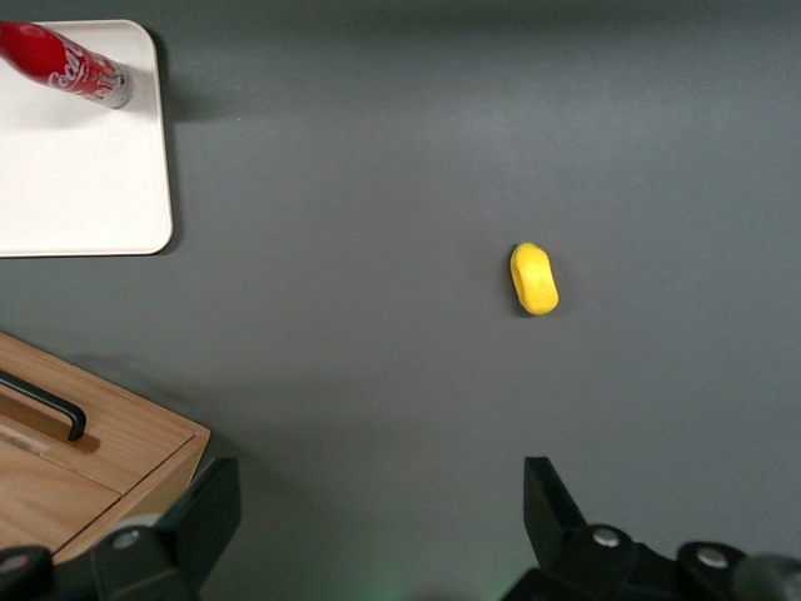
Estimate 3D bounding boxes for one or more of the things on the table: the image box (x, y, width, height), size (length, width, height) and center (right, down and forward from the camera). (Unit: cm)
1. yellow object: [511, 242, 48, 74]; [8.3, 4.3, 4.4]; [15.1, -2.5, 55.9] cm

